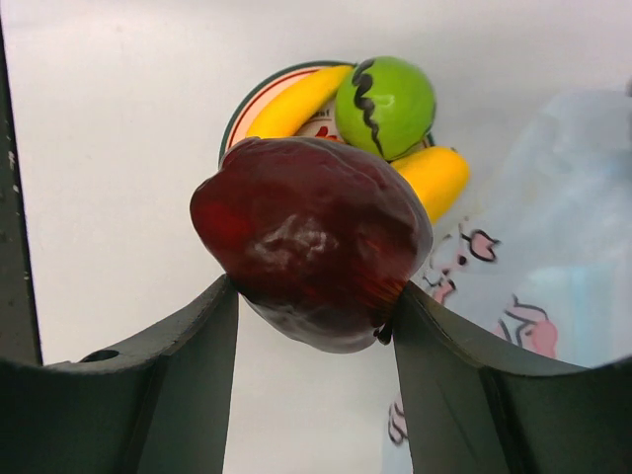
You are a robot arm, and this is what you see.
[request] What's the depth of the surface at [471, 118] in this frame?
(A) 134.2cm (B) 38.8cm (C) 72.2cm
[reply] B
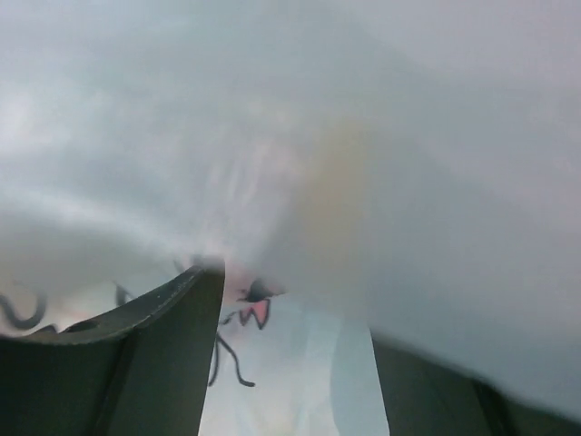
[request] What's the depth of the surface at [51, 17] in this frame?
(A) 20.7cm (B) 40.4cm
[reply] A
